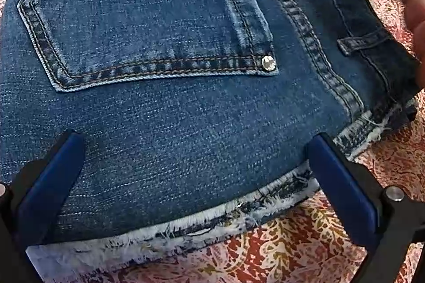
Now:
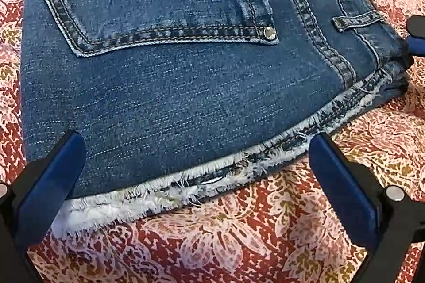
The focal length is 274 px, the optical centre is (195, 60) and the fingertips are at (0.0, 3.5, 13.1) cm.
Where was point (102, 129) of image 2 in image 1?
[85, 174]
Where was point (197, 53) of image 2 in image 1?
[185, 89]
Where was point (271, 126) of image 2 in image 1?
[268, 171]
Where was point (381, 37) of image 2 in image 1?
[390, 59]
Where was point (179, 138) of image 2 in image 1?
[164, 186]
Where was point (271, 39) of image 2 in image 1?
[270, 70]
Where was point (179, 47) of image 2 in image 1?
[165, 83]
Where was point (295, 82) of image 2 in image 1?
[296, 119]
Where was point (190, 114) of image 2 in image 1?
[177, 160]
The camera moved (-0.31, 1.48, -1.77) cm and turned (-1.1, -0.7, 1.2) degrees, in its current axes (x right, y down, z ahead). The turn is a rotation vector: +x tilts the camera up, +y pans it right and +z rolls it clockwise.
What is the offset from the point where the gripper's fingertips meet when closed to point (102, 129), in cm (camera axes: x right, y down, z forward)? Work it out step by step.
Match in image 1: (85, 174)
Lens distortion: too large to triangulate
Estimated depth ≈ 11.6 cm
Right of the camera ≈ -4.2 cm
Down from the camera ≈ 3.1 cm
Offset = (right, down, depth) - fingertips = (-4.2, 3.1, 11.6) - (0.0, 3.5, 13.1) = (-4.2, -0.4, -1.5) cm
Would the fingertips close on that exact spot? maybe
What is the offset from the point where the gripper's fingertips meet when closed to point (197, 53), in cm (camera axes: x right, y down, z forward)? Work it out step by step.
Match in image 1: (185, 89)
Lens distortion: small
Without the rotation = (185, 89) rotated by (1.1, 0.7, -1.2) degrees = (189, 84)
Parallax in y = 84 - 53 = 31 px
Pixels from centre = 84 - 60 = 24 px
Depth = (focal length * move down - pixels from centre * move ahead) / parallax = (274 * 1.48 - 24 * (-1.77)) / 31 = (405.52 - (-42.48)) / 31 = 448 / 31 = 14.5 cm
Right of the camera = (x - centre x) * depth / focal length = (197 - 195) * 14.5 / 274 = 0.1 cm
Down from the camera = (y - centre y) * depth / focal length = (53 - 60) * 14.5 / 274 = -0.4 cm
Offset = (right, down, depth) - fingertips = (0.1, -0.4, 14.5) - (0.0, 3.5, 13.1) = (0.1, -3.9, 1.4) cm
Would the fingertips close on that exact spot? no
